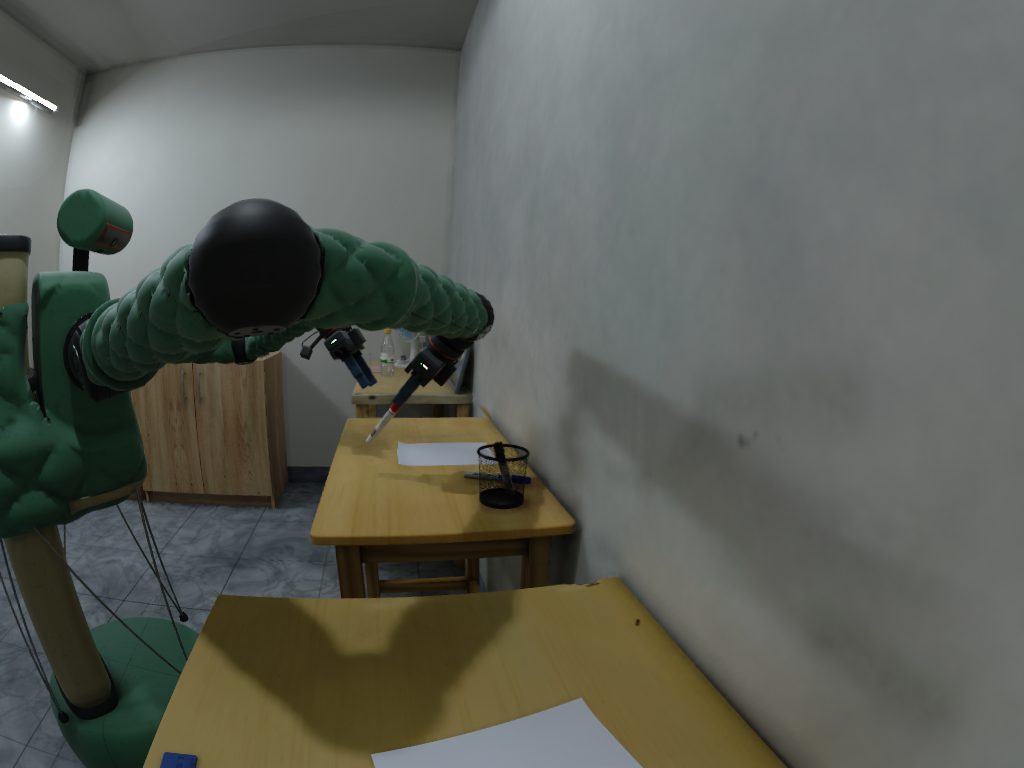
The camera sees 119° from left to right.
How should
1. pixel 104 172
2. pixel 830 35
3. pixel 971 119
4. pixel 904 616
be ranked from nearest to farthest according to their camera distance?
pixel 971 119, pixel 904 616, pixel 830 35, pixel 104 172

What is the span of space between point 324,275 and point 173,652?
1.191 m

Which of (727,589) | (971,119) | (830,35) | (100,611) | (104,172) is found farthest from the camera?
(104,172)

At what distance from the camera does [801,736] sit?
0.294m

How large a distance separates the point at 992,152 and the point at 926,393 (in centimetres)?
15.9

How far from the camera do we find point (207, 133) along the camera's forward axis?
227.1 cm

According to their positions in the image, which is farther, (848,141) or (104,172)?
(104,172)

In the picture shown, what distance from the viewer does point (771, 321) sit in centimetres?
38.6

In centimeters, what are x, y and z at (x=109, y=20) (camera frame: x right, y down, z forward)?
(-217.9, -196.8, 148.4)

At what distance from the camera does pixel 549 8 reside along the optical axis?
3.074 feet

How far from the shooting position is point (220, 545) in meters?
1.897

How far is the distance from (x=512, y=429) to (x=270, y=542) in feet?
4.809

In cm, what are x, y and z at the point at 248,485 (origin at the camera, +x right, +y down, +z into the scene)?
(-138.1, 53.2, 228.7)

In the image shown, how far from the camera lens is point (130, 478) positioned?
75.7 centimetres

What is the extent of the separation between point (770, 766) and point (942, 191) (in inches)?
18.63

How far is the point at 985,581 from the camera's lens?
17.6 centimetres

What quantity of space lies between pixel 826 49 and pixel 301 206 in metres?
2.767

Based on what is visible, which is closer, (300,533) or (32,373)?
(32,373)

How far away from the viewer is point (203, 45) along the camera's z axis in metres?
2.060

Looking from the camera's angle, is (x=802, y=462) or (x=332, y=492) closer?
(x=802, y=462)

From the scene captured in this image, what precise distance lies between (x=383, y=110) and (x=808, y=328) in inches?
112.44

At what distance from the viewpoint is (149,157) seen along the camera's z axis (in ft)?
7.196

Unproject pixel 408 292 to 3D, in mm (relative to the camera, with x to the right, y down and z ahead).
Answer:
(-106, -94, 490)
